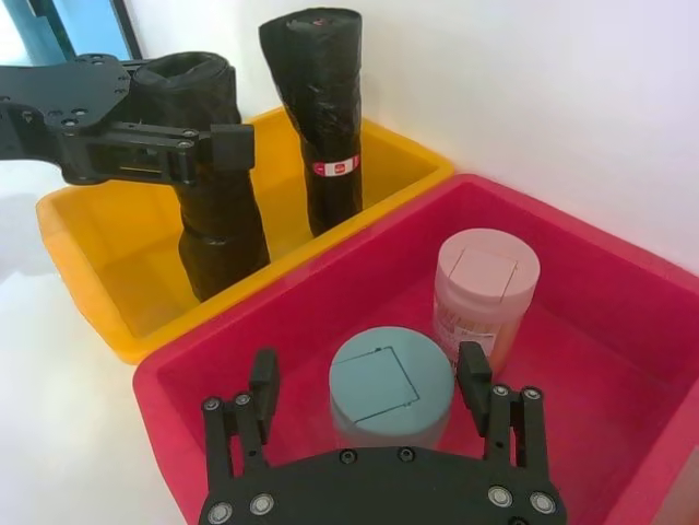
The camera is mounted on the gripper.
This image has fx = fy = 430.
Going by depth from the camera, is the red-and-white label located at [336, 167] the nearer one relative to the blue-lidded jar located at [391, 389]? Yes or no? No
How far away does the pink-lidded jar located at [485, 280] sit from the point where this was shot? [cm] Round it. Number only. 20
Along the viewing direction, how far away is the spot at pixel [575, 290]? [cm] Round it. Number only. 26
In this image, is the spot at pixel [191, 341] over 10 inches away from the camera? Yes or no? No
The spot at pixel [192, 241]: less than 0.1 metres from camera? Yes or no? No
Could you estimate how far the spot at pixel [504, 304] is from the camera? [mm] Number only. 198
